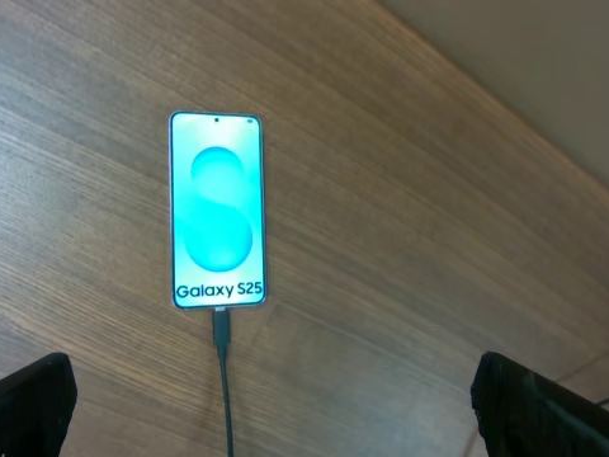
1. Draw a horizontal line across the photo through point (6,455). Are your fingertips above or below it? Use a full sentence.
In the photo, the fingertips are above point (6,455).
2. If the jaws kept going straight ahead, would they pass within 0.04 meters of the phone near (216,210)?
no
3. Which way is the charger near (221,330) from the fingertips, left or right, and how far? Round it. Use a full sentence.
The TCP must translate sideways to align with the charger near (221,330), by 4 centimeters left.
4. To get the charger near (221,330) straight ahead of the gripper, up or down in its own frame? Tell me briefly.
Move down.
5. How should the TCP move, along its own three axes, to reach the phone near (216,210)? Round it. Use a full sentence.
The gripper should go 5 centimeters left, 5 centimeters down and 22 centimeters forward.
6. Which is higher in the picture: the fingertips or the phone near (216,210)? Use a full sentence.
The phone near (216,210) is higher in the picture.
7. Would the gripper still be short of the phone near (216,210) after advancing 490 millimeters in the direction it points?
no
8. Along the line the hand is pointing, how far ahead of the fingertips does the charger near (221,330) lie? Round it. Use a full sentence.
The approach depth from the fingertips to the charger near (221,330) is about 18 centimeters.
